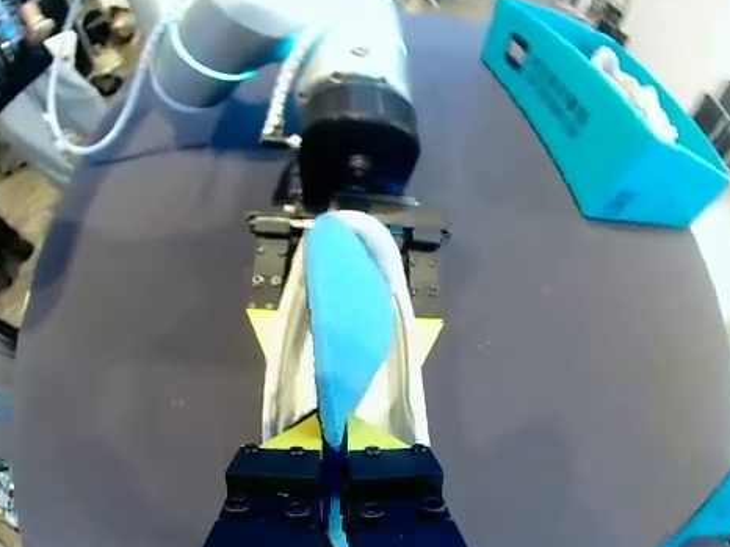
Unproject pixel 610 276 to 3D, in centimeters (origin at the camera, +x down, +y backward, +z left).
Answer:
(-0.1, -28.9, -27.0)

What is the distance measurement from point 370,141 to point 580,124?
30.4 centimetres

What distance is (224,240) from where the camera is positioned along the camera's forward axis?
0.269 metres

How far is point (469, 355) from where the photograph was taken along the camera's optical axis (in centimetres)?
24.1

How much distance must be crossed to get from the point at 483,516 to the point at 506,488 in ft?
0.091

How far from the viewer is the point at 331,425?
0.092m

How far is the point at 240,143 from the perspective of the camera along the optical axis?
0.327m

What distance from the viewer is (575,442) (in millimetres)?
211

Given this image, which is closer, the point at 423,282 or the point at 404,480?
the point at 404,480

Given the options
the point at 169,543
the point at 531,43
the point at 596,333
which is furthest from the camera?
the point at 531,43

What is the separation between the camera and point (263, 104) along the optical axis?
364 mm

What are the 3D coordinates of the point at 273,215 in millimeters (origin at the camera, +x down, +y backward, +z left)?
(-39, -209, 60)

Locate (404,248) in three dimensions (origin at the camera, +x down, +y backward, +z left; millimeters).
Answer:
(-17, -219, -27)

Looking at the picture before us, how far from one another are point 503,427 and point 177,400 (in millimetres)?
248

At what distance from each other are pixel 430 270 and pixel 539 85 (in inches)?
13.74

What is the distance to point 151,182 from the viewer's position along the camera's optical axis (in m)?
0.297

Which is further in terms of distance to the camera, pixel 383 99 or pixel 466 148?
pixel 466 148

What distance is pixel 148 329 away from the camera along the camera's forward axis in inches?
8.89

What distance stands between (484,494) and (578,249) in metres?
0.256

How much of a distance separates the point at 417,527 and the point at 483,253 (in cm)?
25.6

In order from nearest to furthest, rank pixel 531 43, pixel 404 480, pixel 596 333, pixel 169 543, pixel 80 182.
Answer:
pixel 404 480 < pixel 169 543 < pixel 596 333 < pixel 80 182 < pixel 531 43

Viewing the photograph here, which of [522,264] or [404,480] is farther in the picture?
[522,264]

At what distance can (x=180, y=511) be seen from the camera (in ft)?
0.538
